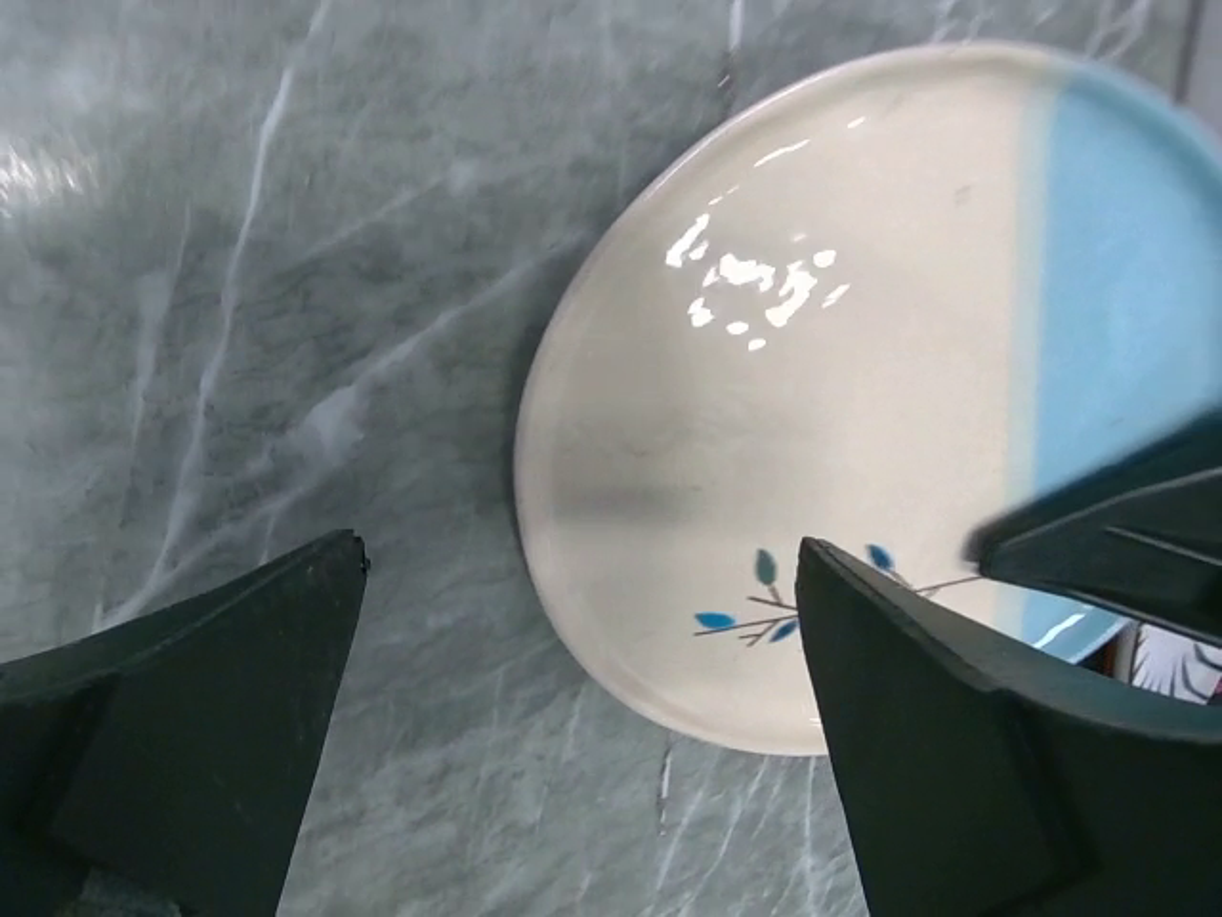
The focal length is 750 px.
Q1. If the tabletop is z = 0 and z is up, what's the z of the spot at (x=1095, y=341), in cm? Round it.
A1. Approximately 8 centimeters

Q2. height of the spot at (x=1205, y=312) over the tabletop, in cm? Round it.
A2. Approximately 10 centimeters

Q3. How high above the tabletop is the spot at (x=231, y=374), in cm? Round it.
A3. Approximately 0 centimeters

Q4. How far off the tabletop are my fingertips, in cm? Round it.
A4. Approximately 6 centimeters

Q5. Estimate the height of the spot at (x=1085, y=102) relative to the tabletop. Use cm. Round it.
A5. Approximately 8 centimeters

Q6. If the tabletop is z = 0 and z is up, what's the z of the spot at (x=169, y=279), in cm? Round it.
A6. Approximately 0 centimeters

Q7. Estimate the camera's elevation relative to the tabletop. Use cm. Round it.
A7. Approximately 18 centimeters

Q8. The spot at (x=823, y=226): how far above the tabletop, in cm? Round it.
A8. Approximately 5 centimeters

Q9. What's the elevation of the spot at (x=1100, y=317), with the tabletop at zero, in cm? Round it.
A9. Approximately 8 centimeters

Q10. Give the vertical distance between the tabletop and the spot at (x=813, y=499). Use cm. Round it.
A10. Approximately 5 centimeters

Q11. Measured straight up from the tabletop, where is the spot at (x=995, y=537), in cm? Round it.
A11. Approximately 7 centimeters

